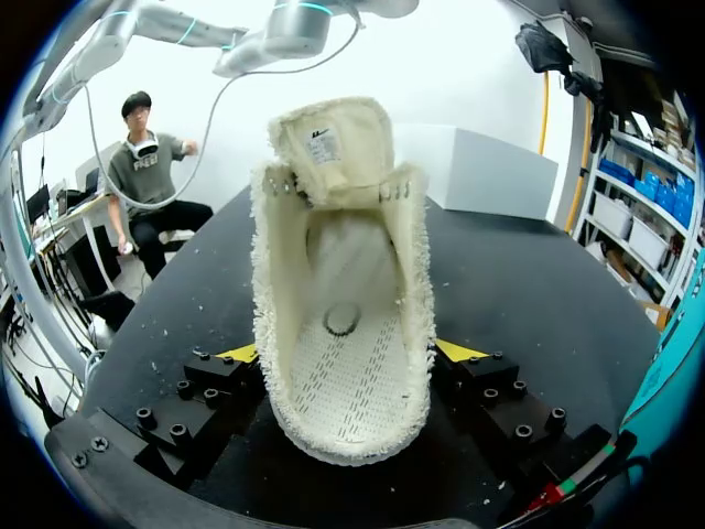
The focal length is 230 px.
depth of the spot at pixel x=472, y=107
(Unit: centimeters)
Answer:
111.2 centimeters
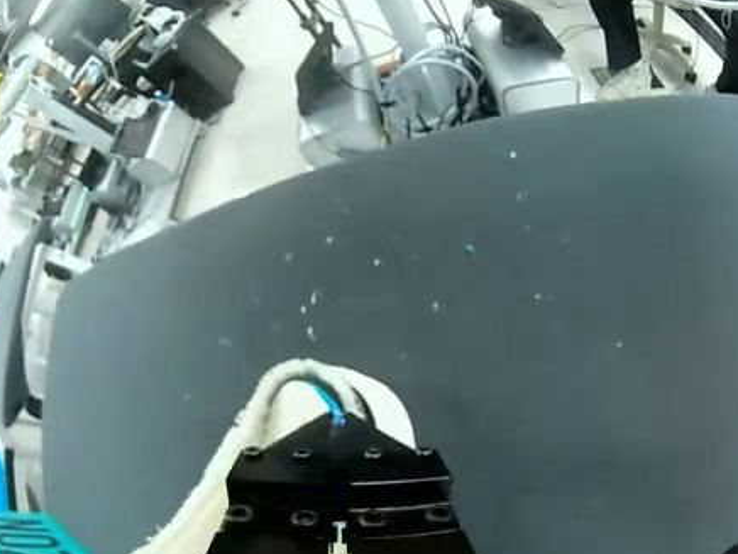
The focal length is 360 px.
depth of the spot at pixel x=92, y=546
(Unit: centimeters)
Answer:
22.8 centimeters
